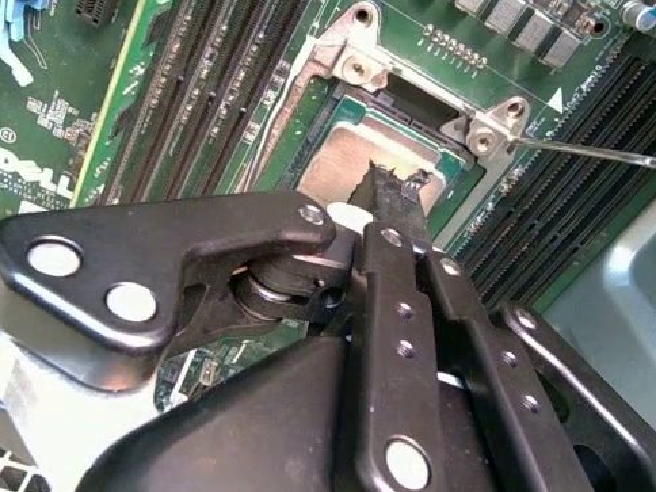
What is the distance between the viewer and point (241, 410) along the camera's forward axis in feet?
0.21

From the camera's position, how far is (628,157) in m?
0.12

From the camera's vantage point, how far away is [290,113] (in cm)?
16.9

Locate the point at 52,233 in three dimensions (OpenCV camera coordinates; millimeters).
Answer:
(-37, -2, 72)

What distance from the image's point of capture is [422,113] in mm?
167

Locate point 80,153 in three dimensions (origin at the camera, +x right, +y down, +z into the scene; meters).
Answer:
(-0.082, -0.031, 0.178)

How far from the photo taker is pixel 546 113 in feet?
0.55

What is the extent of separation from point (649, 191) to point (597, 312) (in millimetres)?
46

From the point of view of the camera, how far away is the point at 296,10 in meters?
0.15

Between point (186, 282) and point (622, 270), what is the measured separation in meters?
0.17

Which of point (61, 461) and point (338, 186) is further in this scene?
point (338, 186)

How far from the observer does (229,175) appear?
18.0 cm

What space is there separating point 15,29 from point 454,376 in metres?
0.14

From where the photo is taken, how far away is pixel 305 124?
171 mm

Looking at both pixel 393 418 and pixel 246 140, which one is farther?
pixel 246 140

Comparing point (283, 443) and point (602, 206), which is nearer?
point (283, 443)

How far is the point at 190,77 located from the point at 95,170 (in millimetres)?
39
